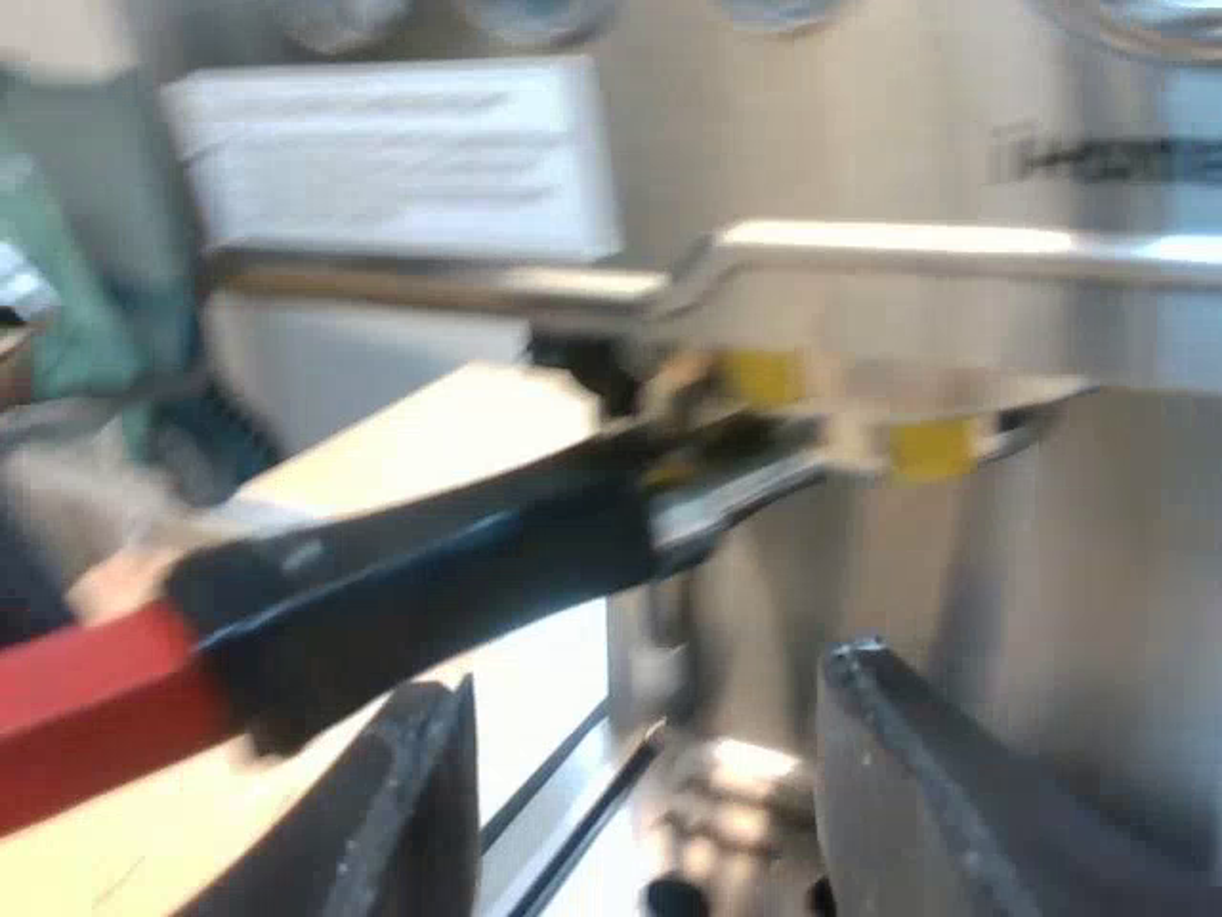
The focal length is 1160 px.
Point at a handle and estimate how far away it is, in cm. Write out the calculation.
Location: (312, 619)
Endpoints: (209, 661), (649, 535)
Apparent size = √((649 - 209)² + (661 - 535)²) = 458 px
Actual size ≈ 7.2 cm
Depth = focal length · actual size / apparent size = 1160 · 7.2 / 458 = 18.2 cm
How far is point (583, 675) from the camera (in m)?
0.382
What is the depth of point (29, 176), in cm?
113.0
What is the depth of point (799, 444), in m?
0.207
